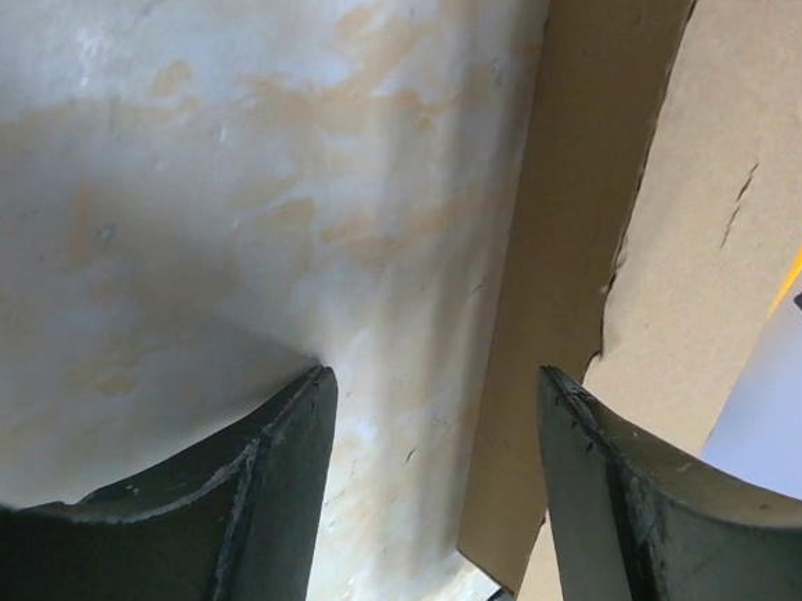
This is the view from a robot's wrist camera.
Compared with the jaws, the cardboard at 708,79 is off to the right.
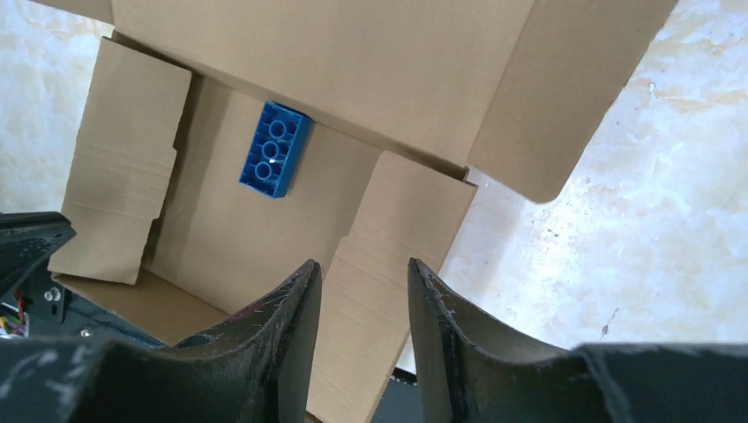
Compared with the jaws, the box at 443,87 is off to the right.
